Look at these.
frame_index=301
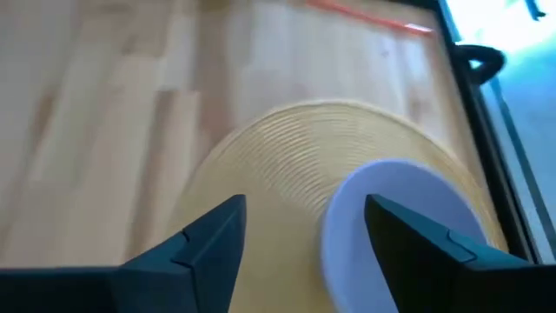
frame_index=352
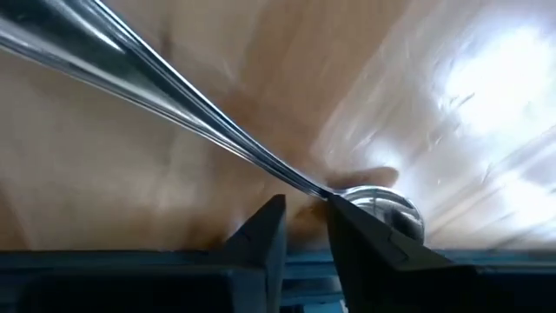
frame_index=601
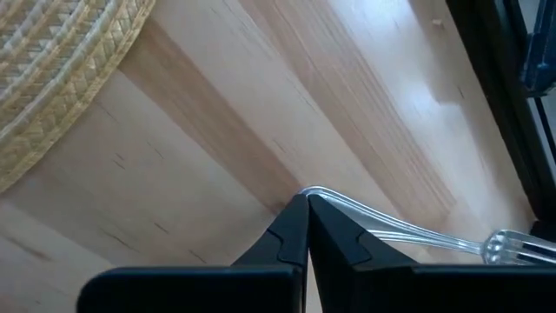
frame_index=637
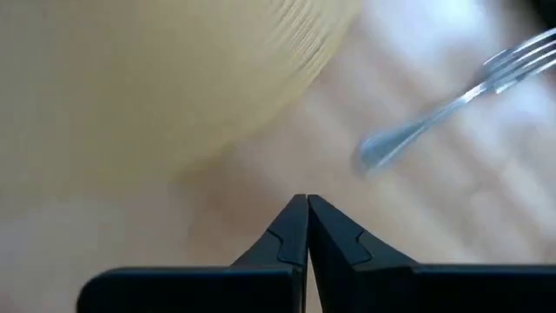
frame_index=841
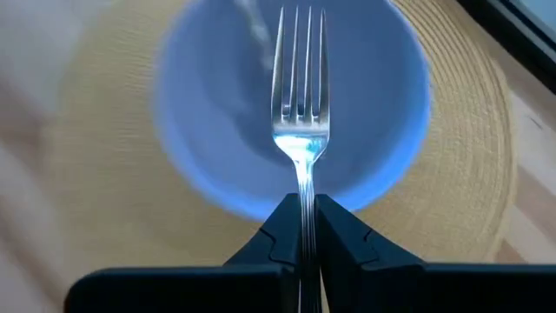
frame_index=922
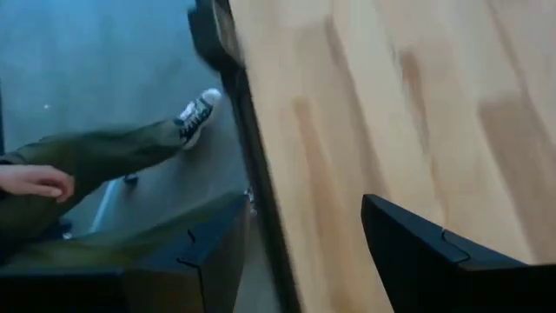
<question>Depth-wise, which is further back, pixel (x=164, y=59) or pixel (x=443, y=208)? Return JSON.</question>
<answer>{"answer": "pixel (x=164, y=59)"}</answer>
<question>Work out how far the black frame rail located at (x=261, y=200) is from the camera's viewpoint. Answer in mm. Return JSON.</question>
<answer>{"answer_mm": 257}</answer>
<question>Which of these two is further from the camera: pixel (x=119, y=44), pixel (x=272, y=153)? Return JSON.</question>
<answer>{"answer": "pixel (x=119, y=44)"}</answer>
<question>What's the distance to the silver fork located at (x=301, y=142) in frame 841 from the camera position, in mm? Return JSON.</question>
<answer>{"answer_mm": 122}</answer>
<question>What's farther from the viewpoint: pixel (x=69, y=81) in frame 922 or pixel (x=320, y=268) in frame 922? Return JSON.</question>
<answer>{"answer": "pixel (x=69, y=81) in frame 922"}</answer>
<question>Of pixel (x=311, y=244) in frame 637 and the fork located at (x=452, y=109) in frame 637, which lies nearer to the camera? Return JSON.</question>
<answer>{"answer": "pixel (x=311, y=244) in frame 637"}</answer>
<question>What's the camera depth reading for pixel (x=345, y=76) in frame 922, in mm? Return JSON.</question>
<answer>{"answer_mm": 257}</answer>
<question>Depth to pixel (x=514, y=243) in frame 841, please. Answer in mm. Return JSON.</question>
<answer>{"answer_mm": 215}</answer>
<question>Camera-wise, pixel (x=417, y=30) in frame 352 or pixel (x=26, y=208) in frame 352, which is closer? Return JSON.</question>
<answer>{"answer": "pixel (x=417, y=30) in frame 352"}</answer>
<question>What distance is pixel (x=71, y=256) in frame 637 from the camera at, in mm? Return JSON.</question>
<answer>{"answer_mm": 123}</answer>
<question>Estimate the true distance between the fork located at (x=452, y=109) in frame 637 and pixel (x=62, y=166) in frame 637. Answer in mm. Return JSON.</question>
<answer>{"answer_mm": 229}</answer>
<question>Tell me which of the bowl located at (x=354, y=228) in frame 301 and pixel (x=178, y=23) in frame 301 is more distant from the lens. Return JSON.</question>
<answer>{"answer": "pixel (x=178, y=23) in frame 301"}</answer>
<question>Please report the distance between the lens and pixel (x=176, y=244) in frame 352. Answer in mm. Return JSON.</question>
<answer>{"answer_mm": 135}</answer>
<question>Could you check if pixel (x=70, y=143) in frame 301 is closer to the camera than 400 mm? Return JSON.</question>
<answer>{"answer": true}</answer>
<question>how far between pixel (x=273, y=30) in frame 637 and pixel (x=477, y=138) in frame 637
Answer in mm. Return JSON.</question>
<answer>{"answer_mm": 163}</answer>
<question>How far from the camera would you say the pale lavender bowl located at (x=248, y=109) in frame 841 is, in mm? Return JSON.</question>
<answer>{"answer_mm": 194}</answer>
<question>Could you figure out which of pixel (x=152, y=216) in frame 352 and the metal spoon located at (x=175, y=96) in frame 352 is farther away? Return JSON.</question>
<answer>{"answer": "pixel (x=152, y=216) in frame 352"}</answer>
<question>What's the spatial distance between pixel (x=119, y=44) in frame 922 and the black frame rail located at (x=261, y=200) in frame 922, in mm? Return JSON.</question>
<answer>{"answer_mm": 1352}</answer>
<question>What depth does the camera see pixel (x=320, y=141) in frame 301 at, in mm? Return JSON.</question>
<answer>{"answer_mm": 315}</answer>
